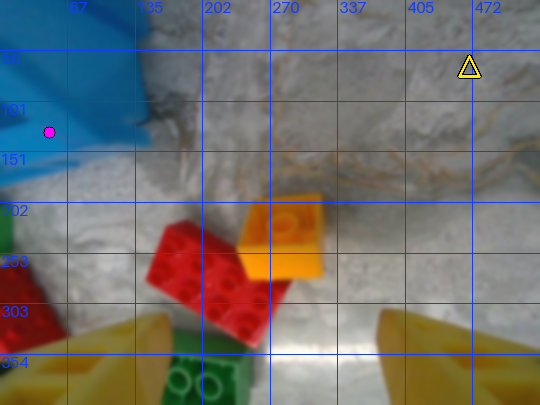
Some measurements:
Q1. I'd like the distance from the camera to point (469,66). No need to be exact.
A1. 5 inches

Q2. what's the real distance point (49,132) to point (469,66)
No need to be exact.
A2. 6 inches

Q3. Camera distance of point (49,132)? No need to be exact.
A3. 4 inches

